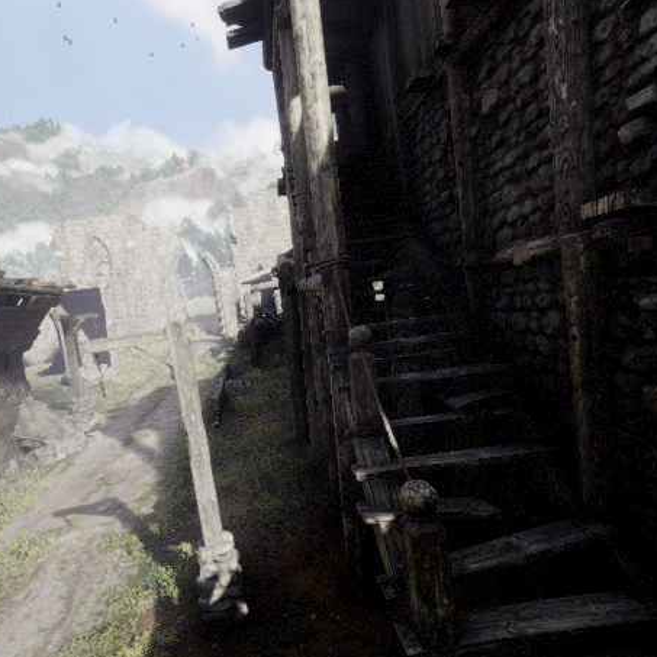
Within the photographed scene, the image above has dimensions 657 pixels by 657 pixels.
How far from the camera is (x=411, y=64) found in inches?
336

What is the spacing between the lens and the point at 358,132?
1136 cm

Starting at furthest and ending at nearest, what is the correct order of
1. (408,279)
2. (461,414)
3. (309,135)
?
(408,279) > (309,135) > (461,414)

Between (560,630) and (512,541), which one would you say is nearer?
(560,630)

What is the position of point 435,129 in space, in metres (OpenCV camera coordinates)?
(1.74, -3.24, 7.82)

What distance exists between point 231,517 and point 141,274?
28.9 m

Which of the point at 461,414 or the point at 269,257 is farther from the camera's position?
the point at 269,257

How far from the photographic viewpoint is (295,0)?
666cm

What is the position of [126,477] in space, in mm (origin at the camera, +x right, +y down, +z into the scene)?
(-5848, 4344, 12984)

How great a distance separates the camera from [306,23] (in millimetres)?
6616

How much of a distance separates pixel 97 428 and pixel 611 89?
19586 mm

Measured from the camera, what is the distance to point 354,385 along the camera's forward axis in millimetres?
5407

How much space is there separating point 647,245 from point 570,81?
175 cm

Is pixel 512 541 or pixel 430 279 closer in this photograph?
pixel 512 541

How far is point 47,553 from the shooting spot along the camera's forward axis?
373 inches

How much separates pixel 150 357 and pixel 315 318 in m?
3.36

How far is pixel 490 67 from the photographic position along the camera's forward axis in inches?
236

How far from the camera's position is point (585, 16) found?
427 cm

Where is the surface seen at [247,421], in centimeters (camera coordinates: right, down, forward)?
(-311, 355, 1730)

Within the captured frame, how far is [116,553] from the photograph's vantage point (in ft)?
30.2

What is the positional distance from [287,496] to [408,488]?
8.17 m

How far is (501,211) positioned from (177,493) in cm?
1031

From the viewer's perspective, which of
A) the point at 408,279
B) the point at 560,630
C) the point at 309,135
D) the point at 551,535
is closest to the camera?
the point at 560,630
